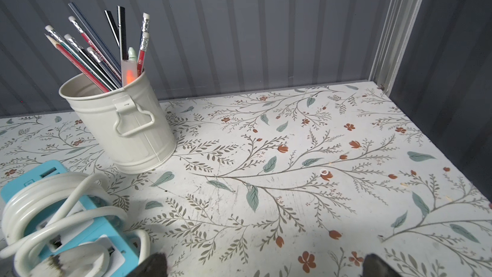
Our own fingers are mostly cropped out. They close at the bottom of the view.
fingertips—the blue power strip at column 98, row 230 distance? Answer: About 168 millimetres.
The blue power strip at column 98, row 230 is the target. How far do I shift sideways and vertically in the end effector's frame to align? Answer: Left: 147 millimetres, down: 49 millimetres.
